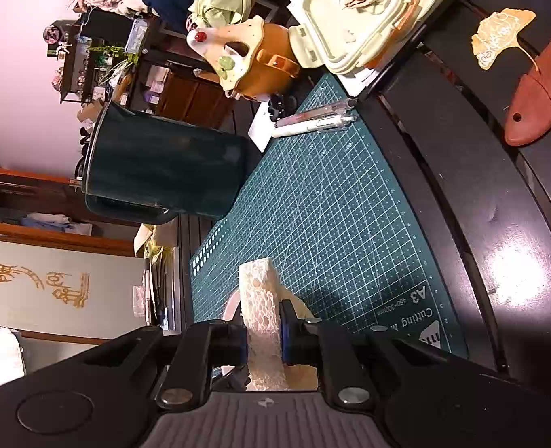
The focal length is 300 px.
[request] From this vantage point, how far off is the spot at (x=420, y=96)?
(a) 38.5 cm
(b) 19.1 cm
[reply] b
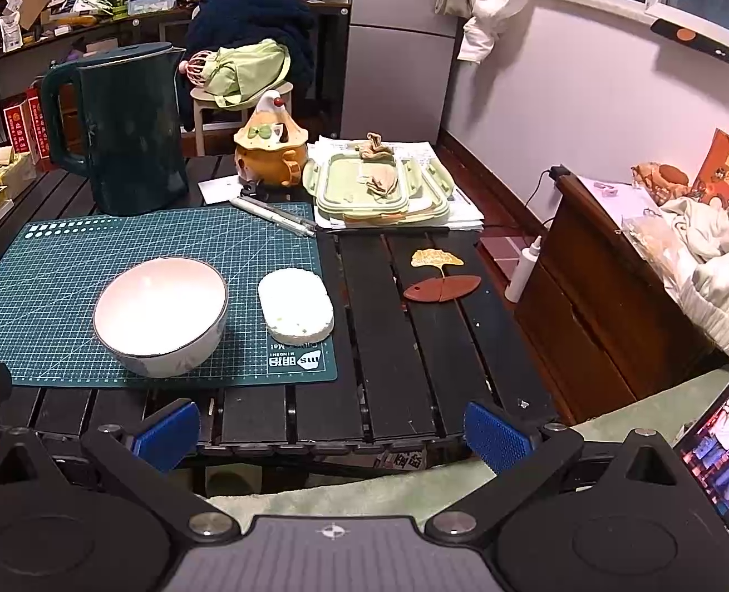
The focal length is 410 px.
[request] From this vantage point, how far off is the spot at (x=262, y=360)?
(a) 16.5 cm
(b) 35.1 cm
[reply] b
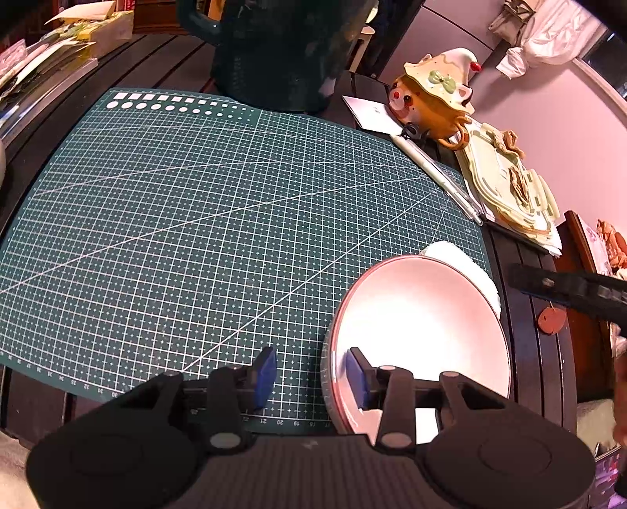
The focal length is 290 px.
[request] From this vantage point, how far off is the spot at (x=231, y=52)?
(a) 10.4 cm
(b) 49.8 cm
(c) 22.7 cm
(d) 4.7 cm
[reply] c
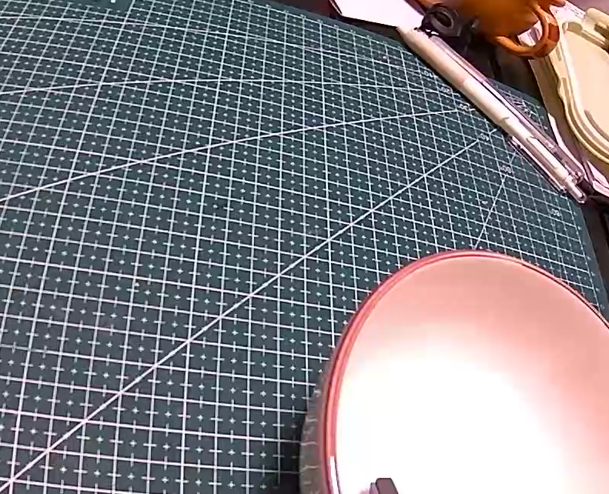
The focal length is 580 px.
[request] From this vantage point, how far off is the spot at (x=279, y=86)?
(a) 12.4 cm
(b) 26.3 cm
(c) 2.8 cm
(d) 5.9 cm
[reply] b
